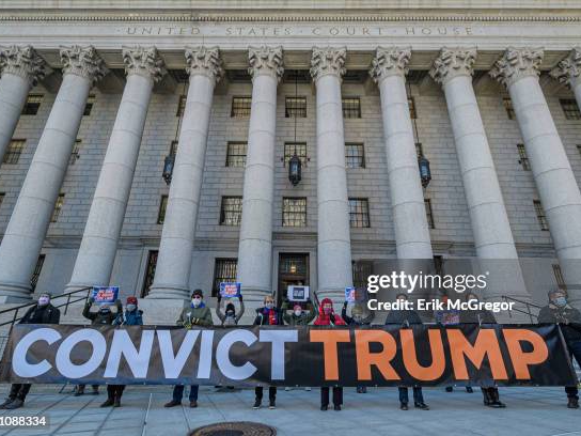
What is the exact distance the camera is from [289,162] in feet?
62.6

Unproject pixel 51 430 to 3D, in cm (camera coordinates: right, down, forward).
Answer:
(-339, 301, 480)

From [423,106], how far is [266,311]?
19084 mm

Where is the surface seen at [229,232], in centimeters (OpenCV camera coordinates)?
(-345, 82, 1884)

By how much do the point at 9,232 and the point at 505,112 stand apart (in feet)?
91.2

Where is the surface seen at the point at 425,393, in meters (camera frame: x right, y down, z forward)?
(3.13, 4.07, 7.68)

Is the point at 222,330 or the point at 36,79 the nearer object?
the point at 222,330

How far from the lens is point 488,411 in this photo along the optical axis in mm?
5713

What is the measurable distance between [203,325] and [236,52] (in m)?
15.8

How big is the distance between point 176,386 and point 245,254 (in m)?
7.68

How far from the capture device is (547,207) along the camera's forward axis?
14.8 m

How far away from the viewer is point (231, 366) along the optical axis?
20.5 feet

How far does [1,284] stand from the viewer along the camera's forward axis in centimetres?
1343

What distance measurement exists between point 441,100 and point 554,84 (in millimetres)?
6706

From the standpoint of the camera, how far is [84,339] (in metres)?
6.44

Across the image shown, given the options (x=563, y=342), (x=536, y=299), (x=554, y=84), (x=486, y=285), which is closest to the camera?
(x=563, y=342)

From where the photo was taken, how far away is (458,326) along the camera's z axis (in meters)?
6.45

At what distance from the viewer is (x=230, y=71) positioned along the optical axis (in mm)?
21773

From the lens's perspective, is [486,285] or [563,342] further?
[486,285]

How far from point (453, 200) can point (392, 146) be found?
626cm

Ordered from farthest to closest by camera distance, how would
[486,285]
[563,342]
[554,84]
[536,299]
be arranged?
1. [554,84]
2. [536,299]
3. [486,285]
4. [563,342]

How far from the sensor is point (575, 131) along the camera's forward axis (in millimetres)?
20493
